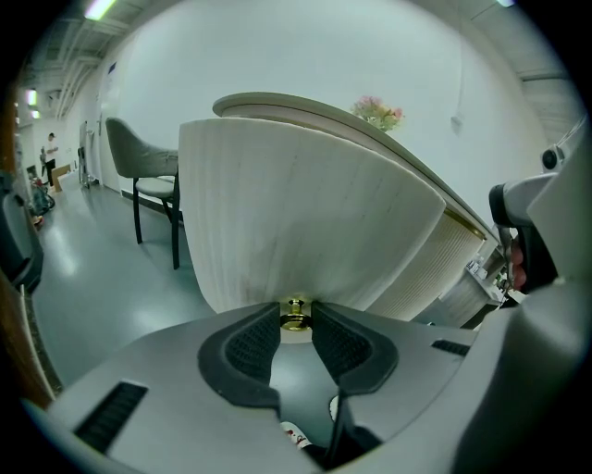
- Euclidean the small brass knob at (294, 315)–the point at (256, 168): 101 millimeters
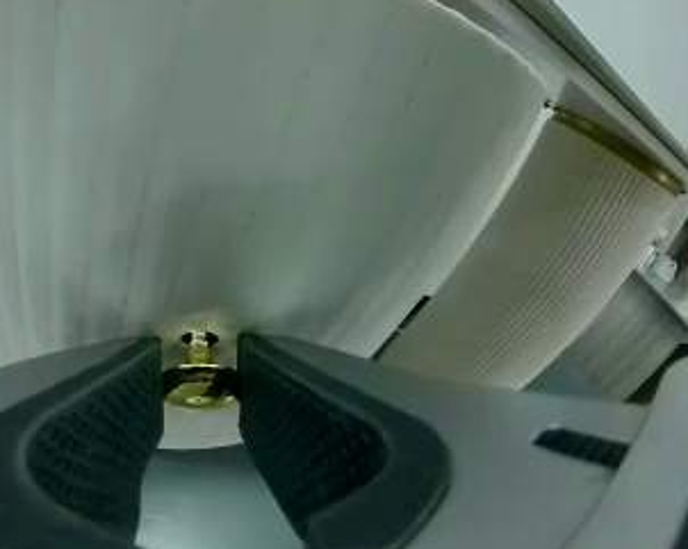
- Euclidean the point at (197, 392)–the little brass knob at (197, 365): 9 millimeters
